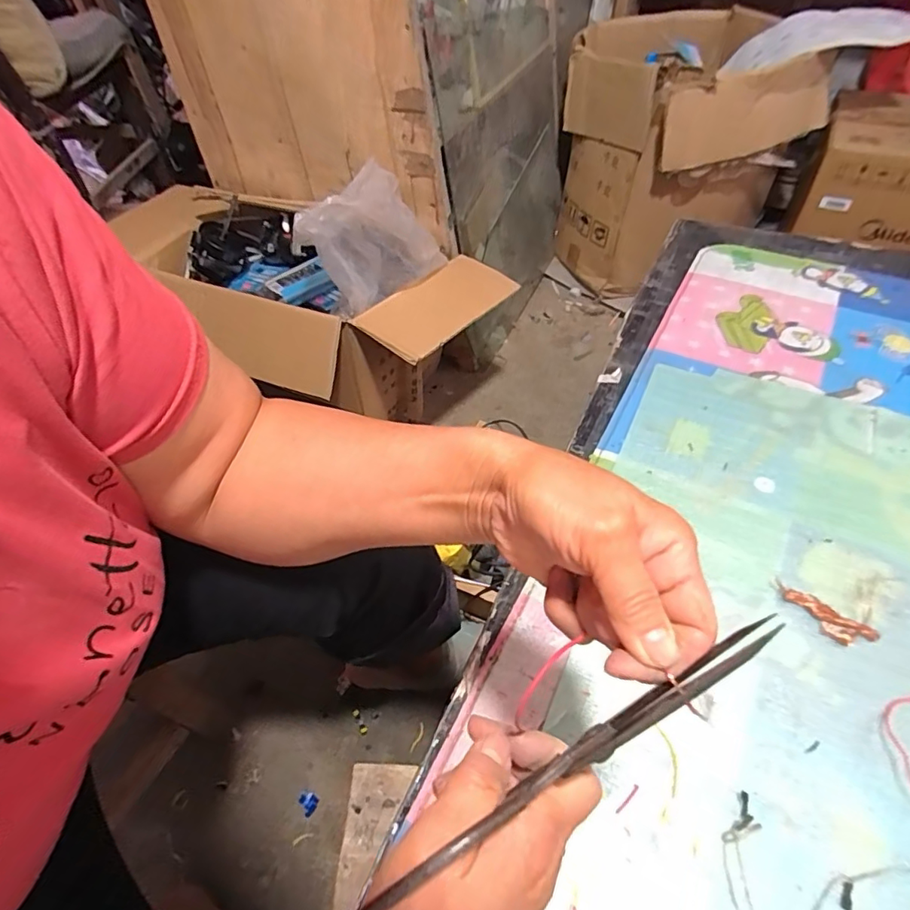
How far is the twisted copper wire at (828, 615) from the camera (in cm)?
46.4
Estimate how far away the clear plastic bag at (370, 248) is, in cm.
75.8
